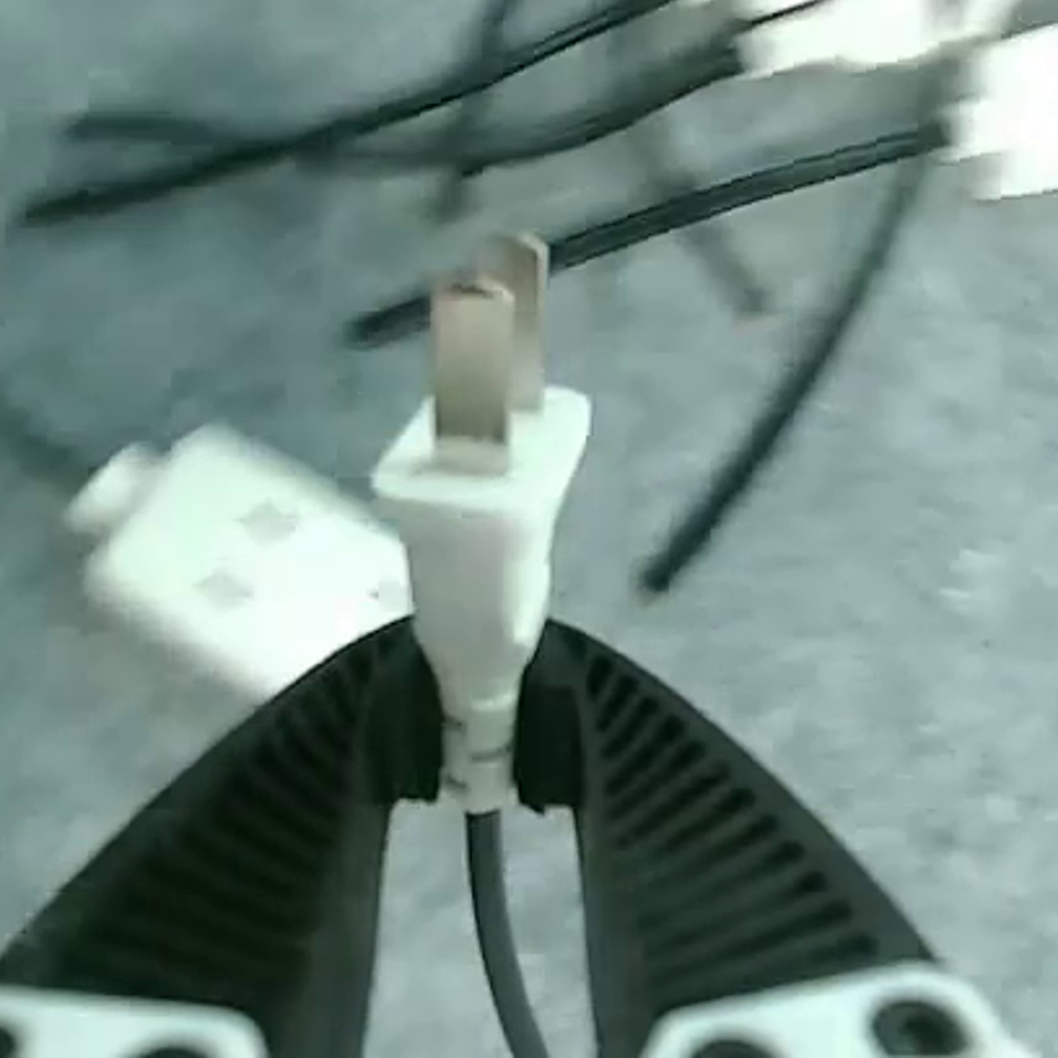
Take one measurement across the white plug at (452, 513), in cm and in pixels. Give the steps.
Actual size ≈ 1.4 cm
Edge pixels: (374, 498), (552, 534)
Size in the image = sqrt((552 - 374)^2 + (534 - 498)^2) = 182 px
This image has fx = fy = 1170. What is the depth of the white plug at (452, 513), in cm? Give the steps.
Depth = focal length * actual size / size in the image = 1170 * 1.4 / 182 = 9.0 cm
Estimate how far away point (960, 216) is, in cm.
23.9
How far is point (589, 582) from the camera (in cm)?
20.4
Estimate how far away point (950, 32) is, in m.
0.226
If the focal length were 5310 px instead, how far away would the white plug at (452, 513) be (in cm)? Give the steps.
Depth = focal length * actual size / size in the image = 5310 * 1.4 / 182 = 40.8 cm
